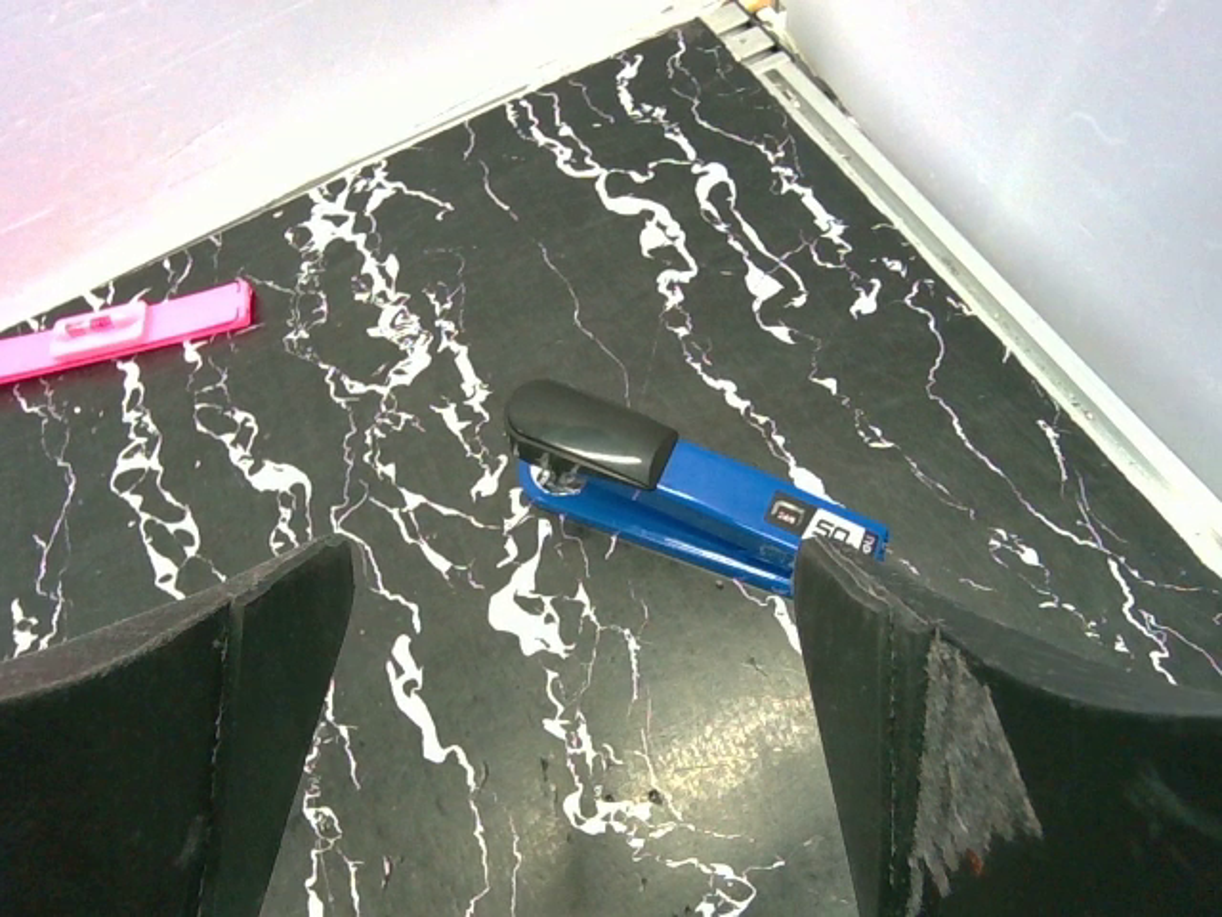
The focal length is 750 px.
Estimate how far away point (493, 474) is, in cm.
33.1
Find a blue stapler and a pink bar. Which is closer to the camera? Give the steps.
Blue stapler: pixel (600, 463), depth ≈ 26.5 cm
Pink bar: pixel (125, 329), depth ≈ 38.8 cm
Depths: 26.5 < 38.8
Closer: blue stapler
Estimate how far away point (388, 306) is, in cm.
38.4
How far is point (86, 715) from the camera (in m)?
0.070
